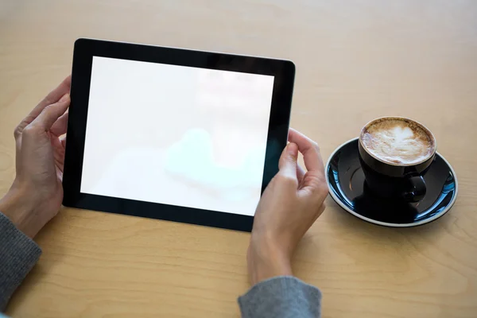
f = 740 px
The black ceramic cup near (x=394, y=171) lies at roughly seventy-eight centimetres from the camera.
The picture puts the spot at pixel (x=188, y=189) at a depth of eighty centimetres.
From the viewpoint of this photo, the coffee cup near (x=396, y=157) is seventy-nine centimetres away.
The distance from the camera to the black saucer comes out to eighty-one centimetres.
